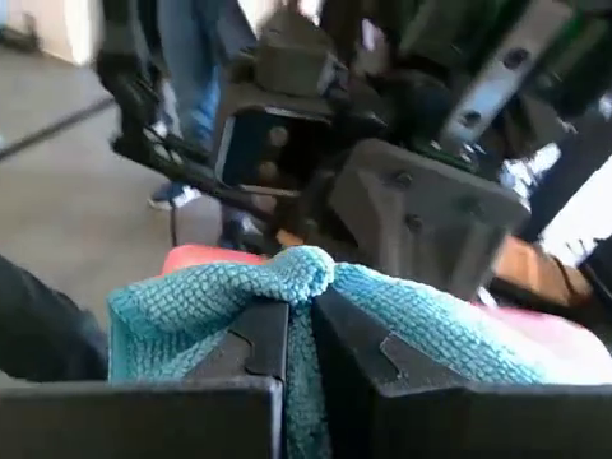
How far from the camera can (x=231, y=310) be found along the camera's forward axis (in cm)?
8.6

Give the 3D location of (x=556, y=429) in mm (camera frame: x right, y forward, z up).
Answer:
(22, 38, -17)

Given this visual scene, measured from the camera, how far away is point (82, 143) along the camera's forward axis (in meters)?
1.734

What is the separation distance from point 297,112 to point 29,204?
1.607 metres

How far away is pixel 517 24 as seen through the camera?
0.110m

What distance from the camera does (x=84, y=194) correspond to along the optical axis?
1513 mm

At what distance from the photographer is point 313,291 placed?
9.3 cm

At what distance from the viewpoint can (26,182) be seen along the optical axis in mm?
1482

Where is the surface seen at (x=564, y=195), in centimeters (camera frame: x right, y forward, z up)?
(37.2, 63.3, 4.9)

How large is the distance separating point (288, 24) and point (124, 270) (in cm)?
131.9

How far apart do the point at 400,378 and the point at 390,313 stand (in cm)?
2.7

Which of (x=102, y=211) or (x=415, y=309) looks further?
(x=102, y=211)

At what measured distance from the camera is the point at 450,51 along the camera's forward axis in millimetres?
115

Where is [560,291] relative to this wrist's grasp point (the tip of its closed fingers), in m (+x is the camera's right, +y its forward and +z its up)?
(0.280, 0.373, -0.050)

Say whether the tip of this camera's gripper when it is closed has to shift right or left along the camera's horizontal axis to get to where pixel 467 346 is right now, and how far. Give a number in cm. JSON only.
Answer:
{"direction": "right", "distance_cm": 3.1}

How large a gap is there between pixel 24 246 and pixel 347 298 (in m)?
1.506

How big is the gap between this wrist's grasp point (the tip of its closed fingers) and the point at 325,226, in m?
0.034

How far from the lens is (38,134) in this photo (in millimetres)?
1702

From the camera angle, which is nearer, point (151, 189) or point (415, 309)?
point (415, 309)

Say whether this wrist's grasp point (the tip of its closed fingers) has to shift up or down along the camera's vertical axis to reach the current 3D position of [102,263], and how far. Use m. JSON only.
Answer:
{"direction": "down", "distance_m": 0.093}

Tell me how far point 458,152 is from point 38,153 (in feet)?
6.285

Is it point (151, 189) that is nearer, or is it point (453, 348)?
point (453, 348)

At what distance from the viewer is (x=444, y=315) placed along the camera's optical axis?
0.088 m

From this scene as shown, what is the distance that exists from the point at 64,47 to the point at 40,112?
0.645 meters

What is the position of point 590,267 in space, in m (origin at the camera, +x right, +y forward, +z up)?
(0.298, 0.462, -0.040)

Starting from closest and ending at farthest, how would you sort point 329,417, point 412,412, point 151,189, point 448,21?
point 412,412
point 329,417
point 448,21
point 151,189

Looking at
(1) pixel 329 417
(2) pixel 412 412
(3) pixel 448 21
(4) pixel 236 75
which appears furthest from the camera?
(4) pixel 236 75
